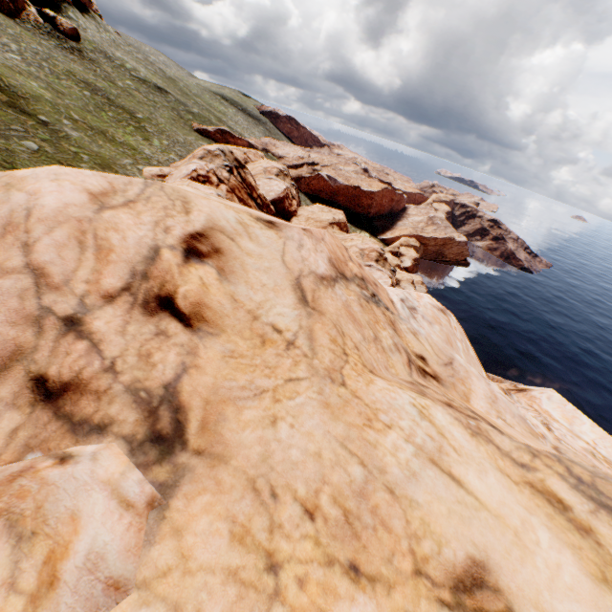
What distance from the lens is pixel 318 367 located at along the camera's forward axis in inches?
228

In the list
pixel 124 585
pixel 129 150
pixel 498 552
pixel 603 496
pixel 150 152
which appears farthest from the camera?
pixel 150 152

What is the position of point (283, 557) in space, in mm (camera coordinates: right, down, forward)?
(-231, 2589, 3145)

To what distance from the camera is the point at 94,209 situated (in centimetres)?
529

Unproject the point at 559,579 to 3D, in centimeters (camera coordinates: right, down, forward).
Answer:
(349, 375, 420)

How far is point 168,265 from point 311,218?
53.7 meters

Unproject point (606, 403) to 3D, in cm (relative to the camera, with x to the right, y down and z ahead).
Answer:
(4877, 1574, 4962)

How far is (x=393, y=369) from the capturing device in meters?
7.59

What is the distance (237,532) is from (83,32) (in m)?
89.7

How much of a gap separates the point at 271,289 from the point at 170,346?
2553mm

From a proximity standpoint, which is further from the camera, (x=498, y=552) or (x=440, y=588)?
(x=498, y=552)

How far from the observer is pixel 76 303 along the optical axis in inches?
164

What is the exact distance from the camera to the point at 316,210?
62375 mm

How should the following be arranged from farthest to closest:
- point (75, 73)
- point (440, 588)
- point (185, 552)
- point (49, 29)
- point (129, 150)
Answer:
point (49, 29), point (75, 73), point (129, 150), point (440, 588), point (185, 552)

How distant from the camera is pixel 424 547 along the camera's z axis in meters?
3.82

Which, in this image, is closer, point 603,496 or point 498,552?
point 498,552

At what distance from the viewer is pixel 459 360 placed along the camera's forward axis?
1150 centimetres

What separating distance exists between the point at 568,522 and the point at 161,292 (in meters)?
7.59

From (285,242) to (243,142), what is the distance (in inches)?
2877

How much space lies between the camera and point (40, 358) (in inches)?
138

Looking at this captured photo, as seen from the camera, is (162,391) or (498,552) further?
(498,552)

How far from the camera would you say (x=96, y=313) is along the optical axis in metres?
4.20

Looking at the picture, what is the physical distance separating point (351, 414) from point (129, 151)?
160 feet
